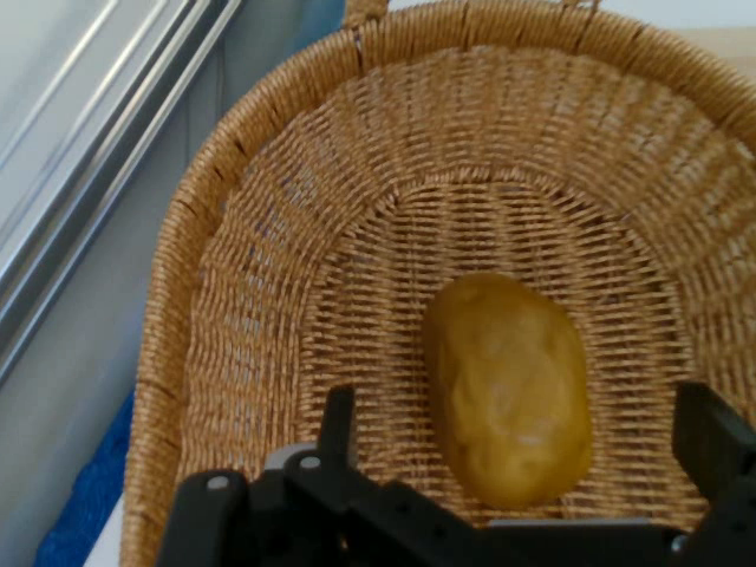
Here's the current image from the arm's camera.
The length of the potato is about 4 inches.
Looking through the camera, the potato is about 10 inches away.
